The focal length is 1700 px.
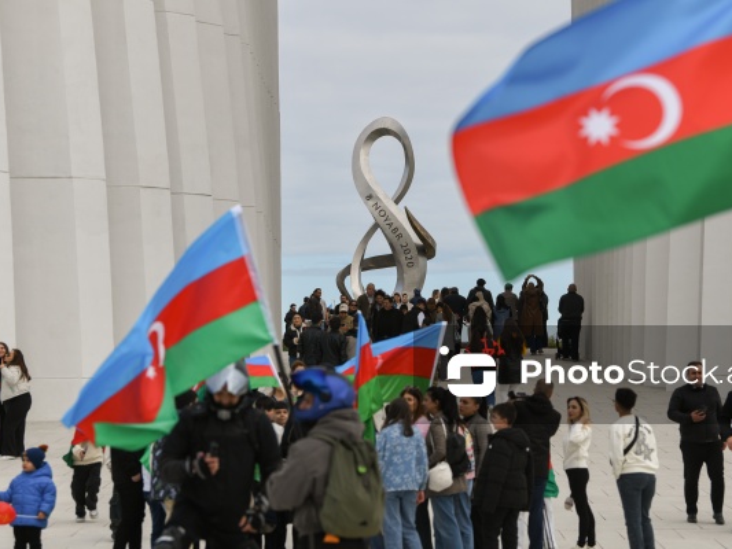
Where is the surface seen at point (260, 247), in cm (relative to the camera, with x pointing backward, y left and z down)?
(-4218, 263, -67)

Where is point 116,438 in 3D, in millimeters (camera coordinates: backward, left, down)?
(-9669, 1422, 934)

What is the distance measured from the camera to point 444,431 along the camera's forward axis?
13.0 metres

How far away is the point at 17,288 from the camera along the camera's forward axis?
91.6 feet

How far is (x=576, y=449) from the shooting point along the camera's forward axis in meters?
14.8

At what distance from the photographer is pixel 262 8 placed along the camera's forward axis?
5541 cm

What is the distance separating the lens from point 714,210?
732 centimetres

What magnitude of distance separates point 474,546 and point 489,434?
1353mm

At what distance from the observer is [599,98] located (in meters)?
7.58

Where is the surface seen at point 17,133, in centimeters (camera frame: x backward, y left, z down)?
(-2769, 568, -229)

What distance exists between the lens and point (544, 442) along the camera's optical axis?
14113 mm

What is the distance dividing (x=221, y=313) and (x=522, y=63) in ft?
8.64

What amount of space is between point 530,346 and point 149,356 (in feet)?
120

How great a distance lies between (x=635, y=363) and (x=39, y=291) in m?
15.5

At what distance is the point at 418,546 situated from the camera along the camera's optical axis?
12.8m

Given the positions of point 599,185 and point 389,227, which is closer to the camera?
point 599,185

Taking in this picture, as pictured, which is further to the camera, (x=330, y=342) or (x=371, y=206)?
(x=371, y=206)

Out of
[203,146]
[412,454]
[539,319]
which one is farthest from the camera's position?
[539,319]

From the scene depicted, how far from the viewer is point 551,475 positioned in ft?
48.3

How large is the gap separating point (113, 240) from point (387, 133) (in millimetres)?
21713

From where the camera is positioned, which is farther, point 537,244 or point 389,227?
point 389,227

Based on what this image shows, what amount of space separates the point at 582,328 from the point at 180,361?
4394 centimetres

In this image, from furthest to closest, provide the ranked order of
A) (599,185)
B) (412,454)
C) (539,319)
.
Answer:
(539,319) → (412,454) → (599,185)
